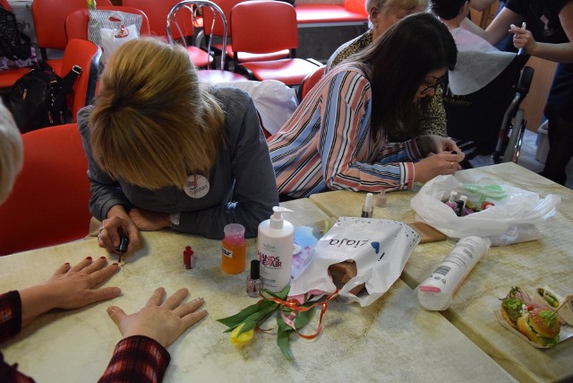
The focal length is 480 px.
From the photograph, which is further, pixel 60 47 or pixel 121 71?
pixel 60 47

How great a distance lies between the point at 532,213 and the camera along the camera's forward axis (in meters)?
1.33

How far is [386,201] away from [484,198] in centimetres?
30

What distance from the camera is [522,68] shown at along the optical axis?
2535mm

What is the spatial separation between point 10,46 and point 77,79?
4.39ft

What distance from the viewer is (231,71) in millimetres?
3801

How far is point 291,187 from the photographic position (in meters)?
1.67

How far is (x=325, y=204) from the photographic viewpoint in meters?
1.45

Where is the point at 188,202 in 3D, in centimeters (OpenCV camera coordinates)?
(-26, 3, 126)

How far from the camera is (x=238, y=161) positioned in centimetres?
125

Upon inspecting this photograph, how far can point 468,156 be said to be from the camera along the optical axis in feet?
9.05

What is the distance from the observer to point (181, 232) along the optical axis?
1.28m

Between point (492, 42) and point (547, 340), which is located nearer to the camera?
point (547, 340)

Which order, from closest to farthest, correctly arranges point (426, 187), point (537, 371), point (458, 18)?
point (537, 371) → point (426, 187) → point (458, 18)

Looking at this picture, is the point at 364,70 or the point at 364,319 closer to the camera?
the point at 364,319

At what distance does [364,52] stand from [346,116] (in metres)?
0.26

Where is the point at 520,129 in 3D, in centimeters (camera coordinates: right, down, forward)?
(133, -35, 274)

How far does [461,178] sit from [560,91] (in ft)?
5.15

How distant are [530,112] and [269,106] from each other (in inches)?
107

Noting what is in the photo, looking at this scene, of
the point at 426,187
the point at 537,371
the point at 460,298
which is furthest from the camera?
the point at 426,187

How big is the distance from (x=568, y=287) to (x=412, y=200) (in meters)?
0.45

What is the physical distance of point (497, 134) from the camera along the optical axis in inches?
106

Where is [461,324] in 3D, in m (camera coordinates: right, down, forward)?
(0.37, 0.28, 1.03)
